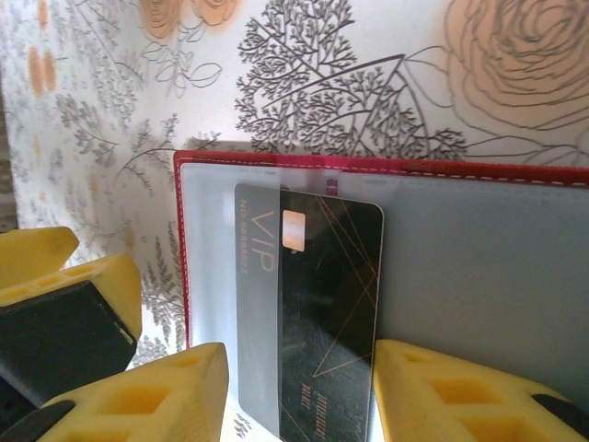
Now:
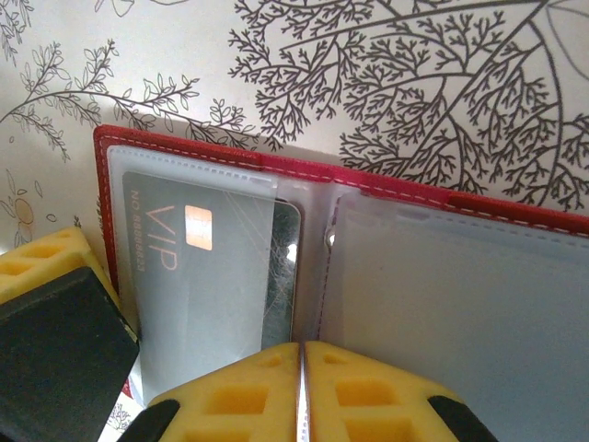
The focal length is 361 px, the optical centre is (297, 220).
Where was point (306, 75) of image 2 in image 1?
[277, 123]
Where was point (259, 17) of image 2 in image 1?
[250, 88]
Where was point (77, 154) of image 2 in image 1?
[158, 192]
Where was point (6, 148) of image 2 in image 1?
[121, 192]
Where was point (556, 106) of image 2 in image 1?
[422, 126]
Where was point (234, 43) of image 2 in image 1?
[237, 107]
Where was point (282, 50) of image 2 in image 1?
[263, 108]
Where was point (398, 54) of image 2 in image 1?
[326, 103]
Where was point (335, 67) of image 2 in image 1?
[292, 116]
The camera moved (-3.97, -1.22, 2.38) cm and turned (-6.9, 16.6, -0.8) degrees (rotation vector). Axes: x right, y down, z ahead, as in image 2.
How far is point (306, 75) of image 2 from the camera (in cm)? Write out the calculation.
In image 1: (277, 123)
Lens distortion: small
Corrected for the turn = (277, 123) rotated by (6.9, -16.6, 0.8) degrees = (166, 65)
Shift in x = 166 - 306 = -140 px
Pixels from centre = 166 - 297 = -131 px
Depth = (focal length · move right - pixels from centre · move ahead) / shift = (361 · (-3.97) - (-131) · 2.38) / (-140) = (-1433.17 - (-311.78)) / (-140) = -1121.39 / (-140) = 8.0 cm
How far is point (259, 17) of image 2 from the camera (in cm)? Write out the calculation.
In image 1: (250, 88)
Lens distortion: small
Corrected for the turn = (250, 88) rotated by (6.9, -16.6, 0.8) degrees = (132, 20)
Shift in x = 132 - 259 = -127 px
Pixels from centre = 132 - 297 = -165 px
Depth = (focal length · move right - pixels from centre · move ahead) / shift = (361 · (-3.97) - (-165) · 2.38) / (-127) = (-1433.17 - (-392.7)) / (-127) = -1040.47 / (-127) = 8.2 cm
